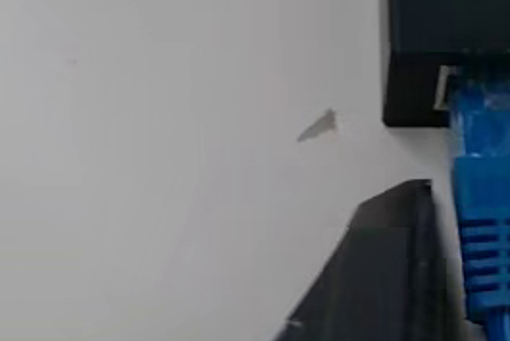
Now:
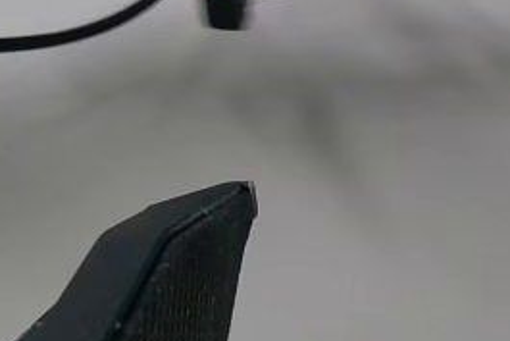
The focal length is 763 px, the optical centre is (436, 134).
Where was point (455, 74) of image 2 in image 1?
out of view
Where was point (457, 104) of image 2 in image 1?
out of view
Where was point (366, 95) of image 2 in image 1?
out of view
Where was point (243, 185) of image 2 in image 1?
on the gripper
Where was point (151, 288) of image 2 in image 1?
on the gripper
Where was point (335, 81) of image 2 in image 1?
out of view
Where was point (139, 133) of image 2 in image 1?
out of view
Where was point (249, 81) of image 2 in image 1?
out of view
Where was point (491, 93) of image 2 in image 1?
out of view
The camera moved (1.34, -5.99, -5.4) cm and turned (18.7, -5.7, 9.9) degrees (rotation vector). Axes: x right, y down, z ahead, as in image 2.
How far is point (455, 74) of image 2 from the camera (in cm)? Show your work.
Same point in image 1: out of view, so can't triangulate
Depth ≈ 29.8 cm
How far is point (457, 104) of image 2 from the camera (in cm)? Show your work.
Same point in image 1: out of view, so can't triangulate
Depth ≈ 28.4 cm
